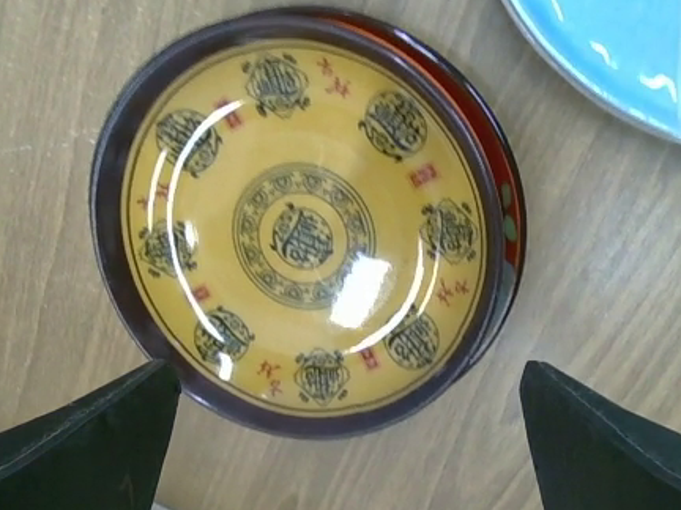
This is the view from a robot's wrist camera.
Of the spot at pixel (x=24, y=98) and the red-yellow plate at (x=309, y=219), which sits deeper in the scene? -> My answer is the spot at pixel (x=24, y=98).
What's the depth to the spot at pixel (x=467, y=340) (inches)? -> The spot at pixel (x=467, y=340) sits about 8.4 in away.
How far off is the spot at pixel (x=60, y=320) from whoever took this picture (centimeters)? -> About 30.0 cm from the camera.
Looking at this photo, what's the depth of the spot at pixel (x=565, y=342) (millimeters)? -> About 239 mm from the camera.
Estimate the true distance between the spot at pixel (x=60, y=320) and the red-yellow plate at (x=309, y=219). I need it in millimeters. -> Straight line: 150 mm.
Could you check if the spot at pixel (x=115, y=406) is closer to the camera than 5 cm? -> no
